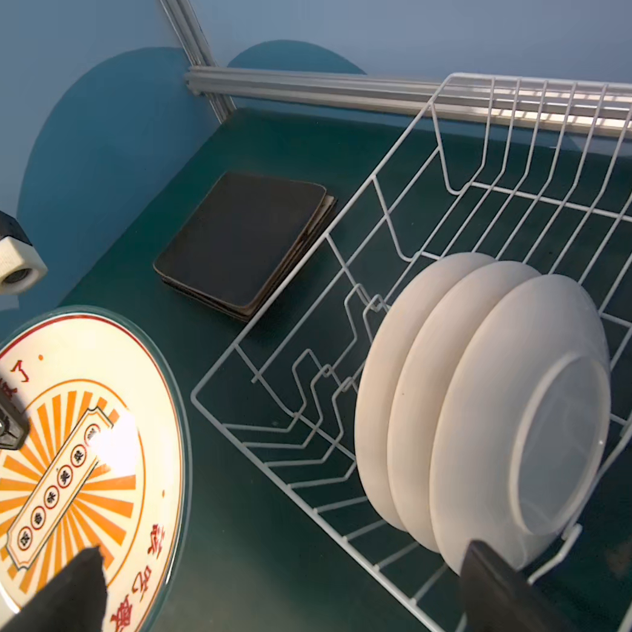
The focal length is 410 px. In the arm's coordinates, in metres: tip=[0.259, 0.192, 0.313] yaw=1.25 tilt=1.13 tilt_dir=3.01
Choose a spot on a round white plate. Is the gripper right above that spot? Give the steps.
Round white plate: at (54, 478)
Where the gripper would land: (410, 618)
Gap right in the picture ≈ -0.171 m
Gap up in the picture ≈ 0.061 m
Picture right, in the arm's axes = (cos(yaw), sin(yaw)) = (cos(1.25), sin(1.25)) = (0.315, 0.949)
Picture up, in the arm's axes = (-sin(yaw), cos(yaw)) = (-0.949, 0.315)
Move = gap right * picture right + gap up * picture up = -0.171 * (0.315, 0.949) + 0.061 * (-0.949, 0.315) = (-0.112, -0.143) m
New position = tip + move = (0.259, 0.192) + (-0.112, -0.143) = (0.147, 0.049) m
Distance to move = sqrt((-0.112)^2 + (-0.143)^2) = 0.182 m
Lined up (within 0.02 m)? 0.182 >= 0.02, so no
